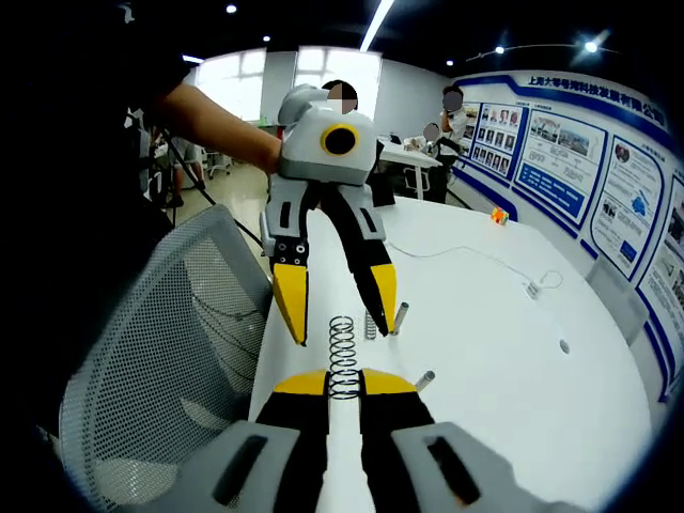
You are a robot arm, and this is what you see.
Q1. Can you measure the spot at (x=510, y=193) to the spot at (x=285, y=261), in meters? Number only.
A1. 3.148

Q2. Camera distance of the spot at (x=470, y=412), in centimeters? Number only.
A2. 21.5

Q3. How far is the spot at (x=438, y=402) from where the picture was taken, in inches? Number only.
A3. 9.0

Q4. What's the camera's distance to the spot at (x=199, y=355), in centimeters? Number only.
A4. 21.5

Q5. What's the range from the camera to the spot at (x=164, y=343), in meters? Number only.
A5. 0.171

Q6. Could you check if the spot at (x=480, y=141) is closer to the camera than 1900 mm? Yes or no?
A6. No

